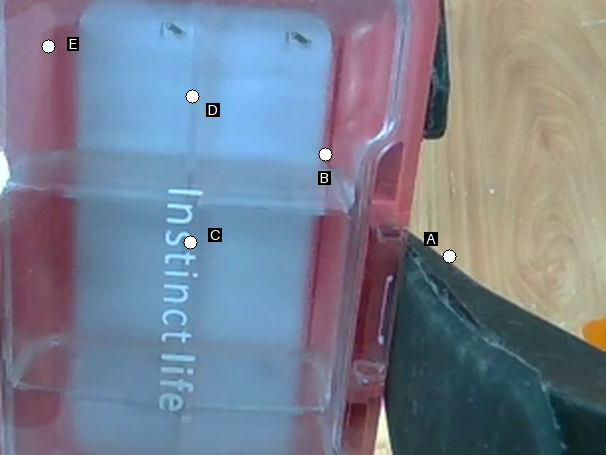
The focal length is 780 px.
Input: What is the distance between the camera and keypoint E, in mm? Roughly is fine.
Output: 110
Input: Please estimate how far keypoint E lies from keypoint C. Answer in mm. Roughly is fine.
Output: 37
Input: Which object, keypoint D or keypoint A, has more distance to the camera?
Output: keypoint A
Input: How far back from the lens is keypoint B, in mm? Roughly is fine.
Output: 121
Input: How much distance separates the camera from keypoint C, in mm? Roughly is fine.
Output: 122
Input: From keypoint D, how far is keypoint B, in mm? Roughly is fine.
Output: 23
